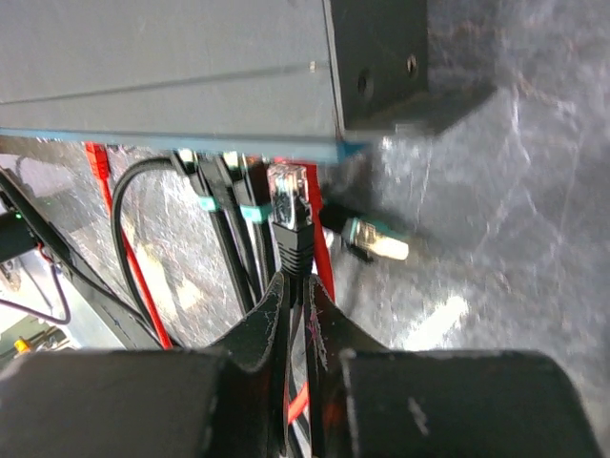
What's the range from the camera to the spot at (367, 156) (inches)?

About 5.1 inches.

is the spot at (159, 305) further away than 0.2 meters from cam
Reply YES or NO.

YES.

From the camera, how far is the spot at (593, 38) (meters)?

About 0.080 meters.

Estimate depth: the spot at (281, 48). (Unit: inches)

About 3.1 inches.

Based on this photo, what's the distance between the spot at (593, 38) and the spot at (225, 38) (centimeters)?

About 8.2 centimeters.

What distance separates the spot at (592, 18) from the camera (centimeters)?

About 7.9 centimeters.

